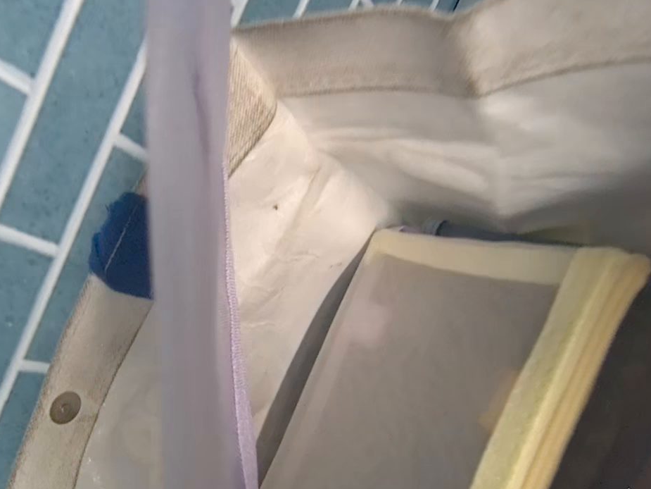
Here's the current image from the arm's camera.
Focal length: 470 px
> Given the snap button @ <65, 408> and the spot at pixel <138, 48>, return the one closer to the camera.
snap button @ <65, 408>
> Judging from the image, how far is the snap button @ <65, 408> from the spot at pixel <343, 40> (inches)? Just the number.
6.3
> How far from the spot at pixel <465, 241> is the spot at pixel <70, 272> (inches)? Just the number.
7.3
> how far away is the spot at pixel <343, 40> from the camera in this shot
[inches] Just the number.
5.4
> distance from camera to the spot at pixel <70, 272> (inches)? Just the number.
8.8
